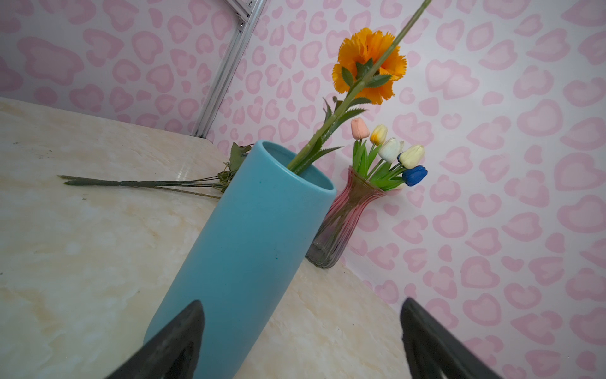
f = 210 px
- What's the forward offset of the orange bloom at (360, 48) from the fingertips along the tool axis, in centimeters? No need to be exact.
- ~21 centimeters
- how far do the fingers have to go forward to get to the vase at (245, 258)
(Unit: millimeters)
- ~48 millimeters
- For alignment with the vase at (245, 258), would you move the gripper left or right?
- left
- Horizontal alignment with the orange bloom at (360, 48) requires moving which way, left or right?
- right
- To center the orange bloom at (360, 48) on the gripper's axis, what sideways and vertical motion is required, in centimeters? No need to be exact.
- right 7 centimeters / up 11 centimeters
